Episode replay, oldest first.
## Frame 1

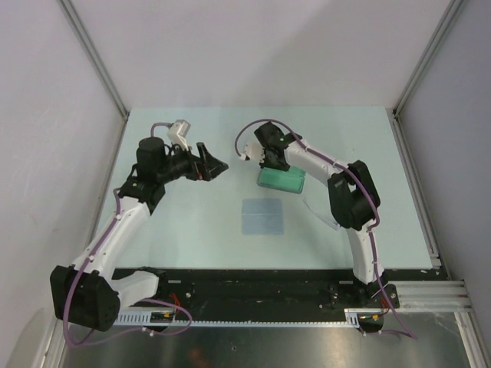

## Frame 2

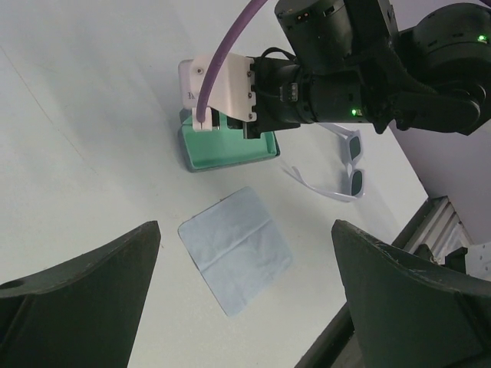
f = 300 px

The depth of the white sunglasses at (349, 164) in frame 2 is 0.595 meters.
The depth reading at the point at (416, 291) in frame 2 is 0.076 meters.
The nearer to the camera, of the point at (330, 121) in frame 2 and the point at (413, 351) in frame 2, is the point at (413, 351) in frame 2.
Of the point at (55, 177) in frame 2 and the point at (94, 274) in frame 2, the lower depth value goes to the point at (94, 274) in frame 2.
